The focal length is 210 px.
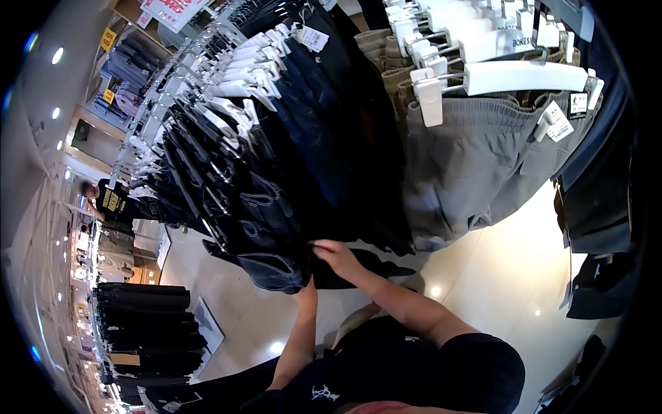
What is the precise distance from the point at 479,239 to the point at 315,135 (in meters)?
1.222

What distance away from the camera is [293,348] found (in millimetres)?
396

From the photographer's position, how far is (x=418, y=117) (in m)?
0.184

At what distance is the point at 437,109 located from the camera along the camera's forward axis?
0.168 m

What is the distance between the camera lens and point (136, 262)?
2014 millimetres

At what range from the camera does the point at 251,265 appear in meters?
0.213

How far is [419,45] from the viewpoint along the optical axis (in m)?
0.169

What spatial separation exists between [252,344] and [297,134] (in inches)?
79.76

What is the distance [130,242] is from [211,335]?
1.486 meters

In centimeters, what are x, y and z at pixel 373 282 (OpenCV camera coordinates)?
(9.9, 16.4, 36.6)

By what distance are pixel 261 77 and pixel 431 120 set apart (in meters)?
0.229

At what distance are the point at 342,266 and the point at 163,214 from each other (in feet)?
1.723

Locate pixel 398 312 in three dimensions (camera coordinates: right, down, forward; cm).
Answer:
(15.2, 23.1, 34.9)

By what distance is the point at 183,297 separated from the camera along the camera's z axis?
1.588 metres

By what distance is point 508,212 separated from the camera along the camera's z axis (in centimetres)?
36.7

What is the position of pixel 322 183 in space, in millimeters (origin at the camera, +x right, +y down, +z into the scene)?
(5, -22, 427)

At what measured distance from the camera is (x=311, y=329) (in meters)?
0.436

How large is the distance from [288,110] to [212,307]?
216.2cm
